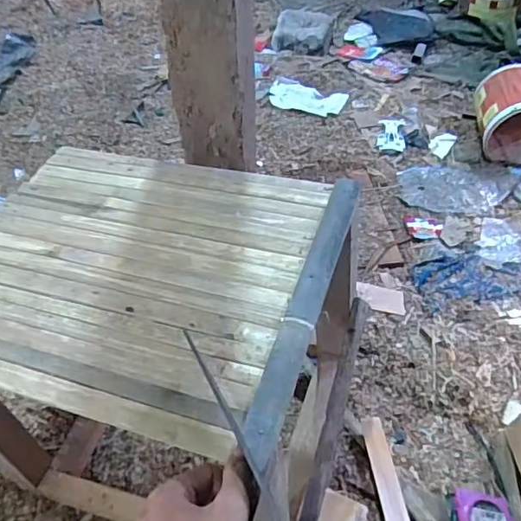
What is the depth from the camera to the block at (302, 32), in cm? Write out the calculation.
Opposite edges: (272, 33), (331, 33)
True size across the view ≈ 19.2 cm
Size in the image = 331 − 272 = 59 px
Focal length ≈ 520 px
Distance = focal length × true size / size in the image = 520 × 19.2 / 59 = 169.2 cm
